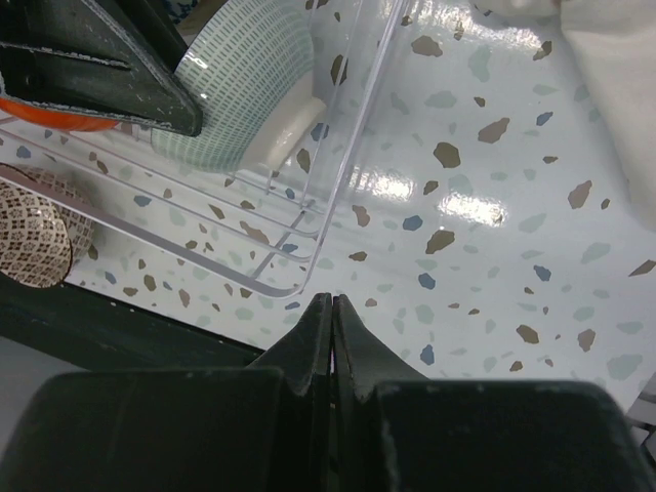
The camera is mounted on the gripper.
<question>distance camera the spot at pixel (487, 86)</question>
<answer>10.5 inches</answer>
<question>How much greater is the camera distance to the spot at pixel (149, 150) than to the spot at pixel (155, 59)?</question>
<answer>7.6 inches</answer>
<question>Please identify which of the spot at pixel (608, 90) and the spot at pixel (265, 47) is nearest the camera.</question>
<answer>the spot at pixel (265, 47)</answer>
<question>Quick one: depth of the spot at pixel (324, 286)?</question>
<answer>14.2 inches</answer>
<question>depth from camera for the spot at pixel (163, 95)</question>
<answer>6.6 inches</answer>
<question>Please estimate how far the spot at pixel (324, 286) lies from the spot at pixel (149, 150).</question>
<answer>7.7 inches</answer>
<question>How far from the spot at pixel (487, 86) is the spot at pixel (608, 90)?</question>
<answer>2.9 inches</answer>
